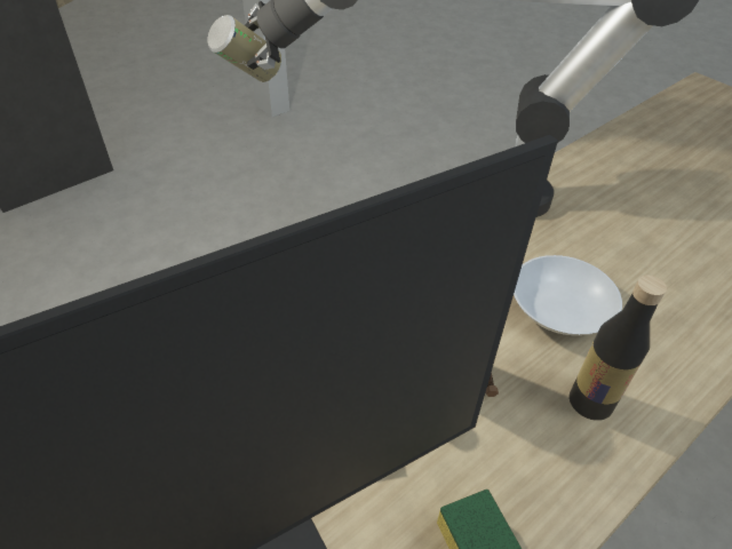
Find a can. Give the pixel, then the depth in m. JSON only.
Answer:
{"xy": [239, 46], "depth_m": 0.999}

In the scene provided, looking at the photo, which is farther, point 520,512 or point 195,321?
point 520,512

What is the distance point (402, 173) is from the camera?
2.409m

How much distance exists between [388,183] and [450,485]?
5.729 feet

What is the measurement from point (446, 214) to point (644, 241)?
81.3cm

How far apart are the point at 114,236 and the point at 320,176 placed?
80.3cm

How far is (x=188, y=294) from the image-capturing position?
29.8 centimetres

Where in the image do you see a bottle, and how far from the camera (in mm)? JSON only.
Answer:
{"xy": [617, 352], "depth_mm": 698}

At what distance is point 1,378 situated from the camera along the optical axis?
0.890 feet

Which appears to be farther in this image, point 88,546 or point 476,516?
point 476,516

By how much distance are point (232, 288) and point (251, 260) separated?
0.75 inches

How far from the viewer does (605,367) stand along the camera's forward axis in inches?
28.42

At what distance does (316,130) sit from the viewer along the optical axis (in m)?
2.619

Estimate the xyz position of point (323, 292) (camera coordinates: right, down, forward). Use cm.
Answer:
(-2.5, 1.0, 35.2)

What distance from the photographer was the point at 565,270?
96.3 cm

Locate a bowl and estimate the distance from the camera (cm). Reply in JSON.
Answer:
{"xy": [566, 294], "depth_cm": 94.9}

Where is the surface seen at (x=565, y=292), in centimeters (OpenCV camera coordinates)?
(32.0, 2.8, 95.3)

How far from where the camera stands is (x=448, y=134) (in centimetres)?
262.0

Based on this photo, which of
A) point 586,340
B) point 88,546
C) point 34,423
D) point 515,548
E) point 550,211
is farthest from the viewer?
point 550,211

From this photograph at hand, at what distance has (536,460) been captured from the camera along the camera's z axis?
0.752m
